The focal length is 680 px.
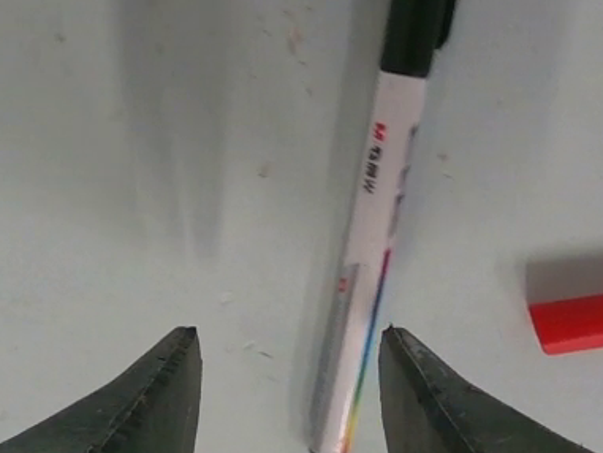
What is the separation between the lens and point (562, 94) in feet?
0.50

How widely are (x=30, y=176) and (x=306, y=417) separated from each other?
0.09 metres

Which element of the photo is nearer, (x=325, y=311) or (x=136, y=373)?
(x=136, y=373)

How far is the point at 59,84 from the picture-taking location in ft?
0.51

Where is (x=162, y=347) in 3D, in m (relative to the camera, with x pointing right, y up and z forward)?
(-0.027, -0.023, 0.130)

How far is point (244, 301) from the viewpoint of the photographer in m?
0.17

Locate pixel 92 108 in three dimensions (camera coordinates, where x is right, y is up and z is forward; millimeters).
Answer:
(-47, 27, 155)

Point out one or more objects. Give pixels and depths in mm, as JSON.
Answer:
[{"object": "black marker", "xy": [377, 201], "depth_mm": 151}]

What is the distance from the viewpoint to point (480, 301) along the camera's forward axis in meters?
0.17

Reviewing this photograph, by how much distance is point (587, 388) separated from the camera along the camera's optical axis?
17.0cm

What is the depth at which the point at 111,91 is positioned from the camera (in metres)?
0.15

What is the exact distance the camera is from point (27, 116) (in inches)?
6.13

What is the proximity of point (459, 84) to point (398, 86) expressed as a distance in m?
0.02

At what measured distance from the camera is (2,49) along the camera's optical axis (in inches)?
5.99

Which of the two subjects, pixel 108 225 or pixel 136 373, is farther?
pixel 108 225

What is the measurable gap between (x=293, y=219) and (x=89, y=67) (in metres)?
0.06

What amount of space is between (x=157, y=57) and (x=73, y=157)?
0.03 m
